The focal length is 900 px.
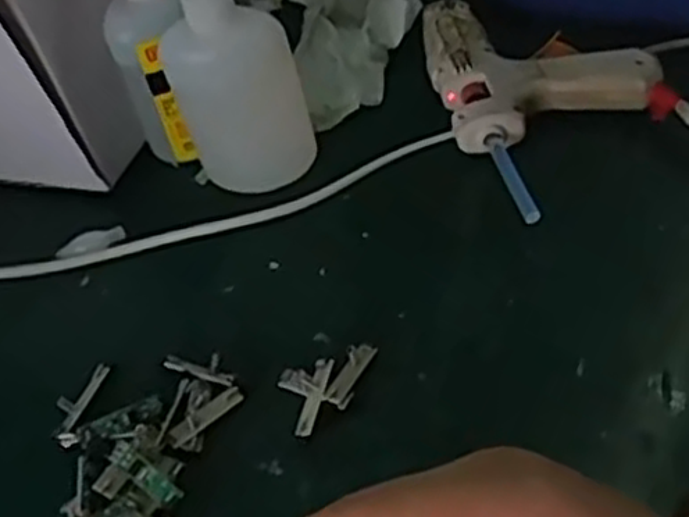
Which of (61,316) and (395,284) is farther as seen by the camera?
(61,316)

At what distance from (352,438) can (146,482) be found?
76mm

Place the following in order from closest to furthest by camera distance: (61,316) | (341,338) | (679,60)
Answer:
(341,338) < (679,60) < (61,316)

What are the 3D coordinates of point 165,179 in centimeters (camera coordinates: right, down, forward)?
(-9.0, -4.1, 48.6)

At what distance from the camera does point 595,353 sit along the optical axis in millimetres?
362

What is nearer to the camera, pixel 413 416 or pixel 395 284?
pixel 413 416

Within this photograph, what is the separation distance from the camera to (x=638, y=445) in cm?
32.7

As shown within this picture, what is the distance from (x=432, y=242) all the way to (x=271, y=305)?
78mm

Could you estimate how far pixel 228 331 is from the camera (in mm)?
407

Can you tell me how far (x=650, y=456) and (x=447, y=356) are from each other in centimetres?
9.3

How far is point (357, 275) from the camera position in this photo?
414 mm

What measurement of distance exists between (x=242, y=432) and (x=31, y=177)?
7.87 inches

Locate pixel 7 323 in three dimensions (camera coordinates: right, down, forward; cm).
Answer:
(-18.0, 3.4, 53.4)

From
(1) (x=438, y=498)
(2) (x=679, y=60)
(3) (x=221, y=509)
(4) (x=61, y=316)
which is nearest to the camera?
(1) (x=438, y=498)

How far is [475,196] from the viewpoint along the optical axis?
1.413 feet

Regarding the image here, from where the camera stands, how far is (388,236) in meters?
0.43

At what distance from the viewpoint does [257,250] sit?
0.44 metres

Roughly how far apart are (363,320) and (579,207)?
11.3 centimetres

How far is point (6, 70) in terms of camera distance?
0.42 metres

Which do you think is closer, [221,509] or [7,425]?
[221,509]

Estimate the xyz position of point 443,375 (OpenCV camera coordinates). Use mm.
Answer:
(41, 48, 368)

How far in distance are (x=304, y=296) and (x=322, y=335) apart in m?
0.03

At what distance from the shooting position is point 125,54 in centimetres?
44.2
